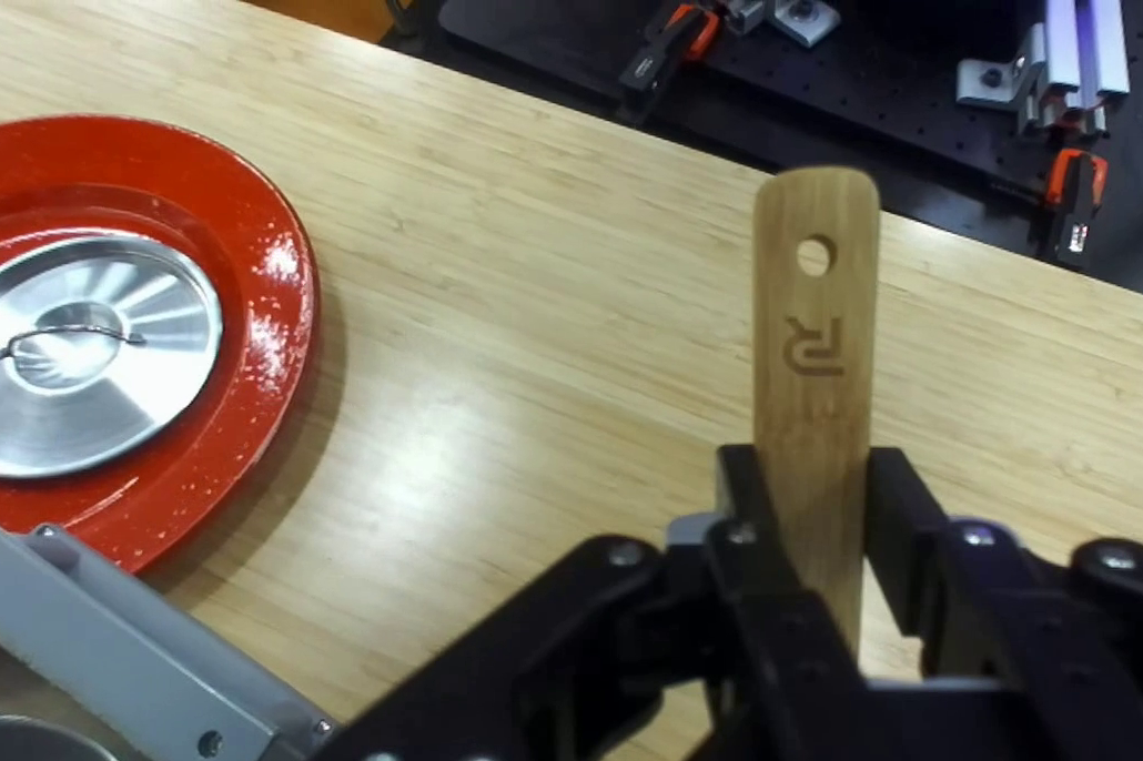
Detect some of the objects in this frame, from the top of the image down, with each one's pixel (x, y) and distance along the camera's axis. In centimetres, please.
- orange black clamp: [677, 36]; 49.5 cm
- orange black clamp: [1073, 193]; 45.9 cm

